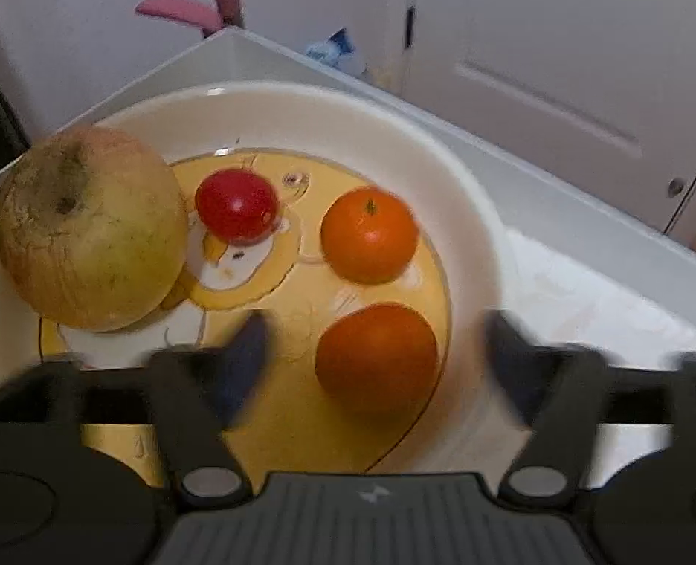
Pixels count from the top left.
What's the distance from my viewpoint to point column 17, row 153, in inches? Close to 18.0 inches.
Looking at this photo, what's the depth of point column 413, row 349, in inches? Roughly 6.6 inches.
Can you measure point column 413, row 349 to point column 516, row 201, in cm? My estimate is 9.2 centimeters.
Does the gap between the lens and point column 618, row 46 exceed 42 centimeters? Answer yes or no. Yes
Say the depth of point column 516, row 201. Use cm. That's 22.2 centimeters.
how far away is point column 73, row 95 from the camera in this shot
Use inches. Its depth is about 27.3 inches.
